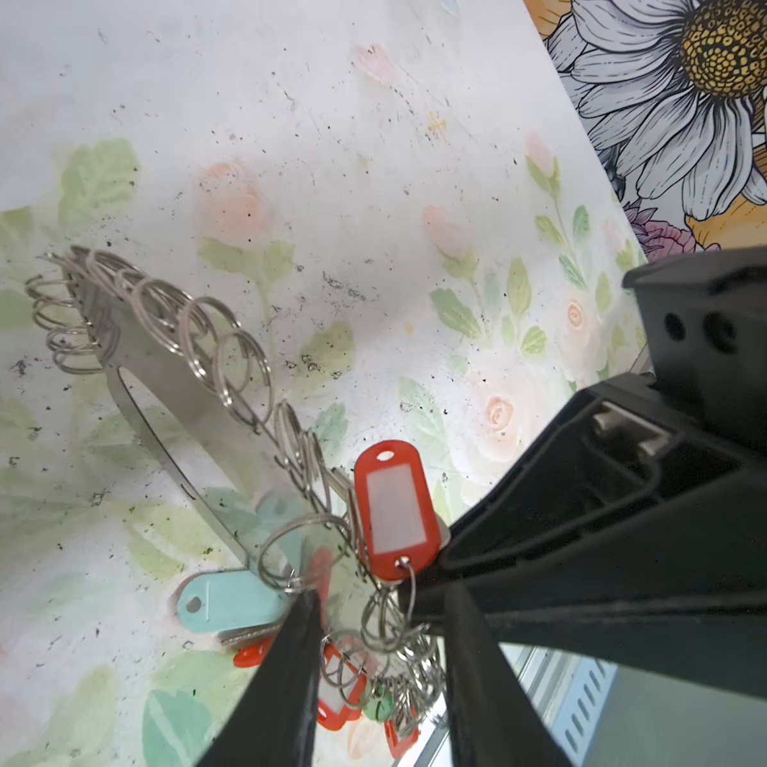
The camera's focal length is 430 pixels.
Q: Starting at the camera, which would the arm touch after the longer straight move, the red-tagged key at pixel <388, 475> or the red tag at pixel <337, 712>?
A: the red tag
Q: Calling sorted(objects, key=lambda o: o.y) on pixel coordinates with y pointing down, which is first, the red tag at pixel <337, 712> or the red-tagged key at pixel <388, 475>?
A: the red-tagged key
